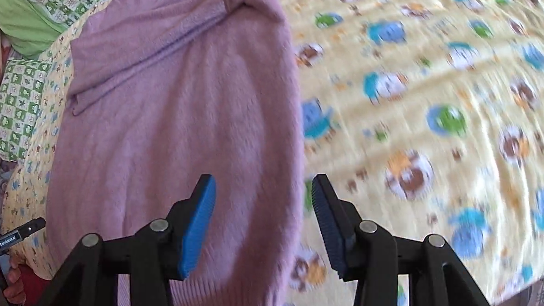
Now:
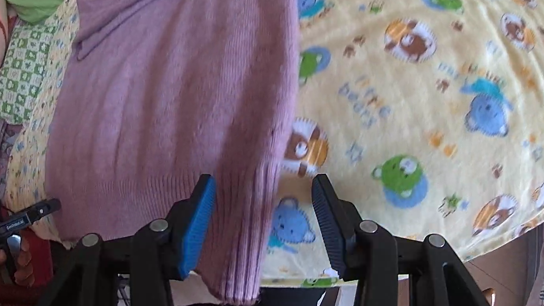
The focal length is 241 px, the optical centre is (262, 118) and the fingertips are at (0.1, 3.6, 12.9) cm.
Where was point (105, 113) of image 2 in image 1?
[108, 191]
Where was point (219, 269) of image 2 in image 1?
out of view
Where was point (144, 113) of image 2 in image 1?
[149, 203]
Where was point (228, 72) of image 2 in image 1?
[235, 199]
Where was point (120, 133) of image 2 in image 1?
[126, 216]
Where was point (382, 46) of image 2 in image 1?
[383, 181]
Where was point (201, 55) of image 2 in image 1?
[206, 163]
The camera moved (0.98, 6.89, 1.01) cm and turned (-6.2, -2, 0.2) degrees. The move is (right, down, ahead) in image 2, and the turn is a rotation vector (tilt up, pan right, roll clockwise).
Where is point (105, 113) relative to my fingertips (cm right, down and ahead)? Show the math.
Match in image 1: (108, 191)
Lens distortion: too large to triangulate
Estimated depth: about 23.4 cm
Right of the camera: about -17.9 cm
Down from the camera: about -0.7 cm
Offset = (right, down, depth) - fingertips = (-17.9, -0.7, 23.4) - (0.1, 3.6, 12.9) = (-18.0, -4.3, 10.5) cm
Would the fingertips close on that exact spot? no
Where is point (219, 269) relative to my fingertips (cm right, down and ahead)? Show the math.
Match in image 1: out of view, so can't triangulate
Estimated depth: about 11.5 cm
Right of the camera: about -2.4 cm
Down from the camera: about 8.5 cm
Offset = (right, down, depth) - fingertips = (-2.4, 8.5, 11.5) - (0.1, 3.6, 12.9) = (-2.5, 4.9, -1.4) cm
Would the fingertips close on that exact spot? no
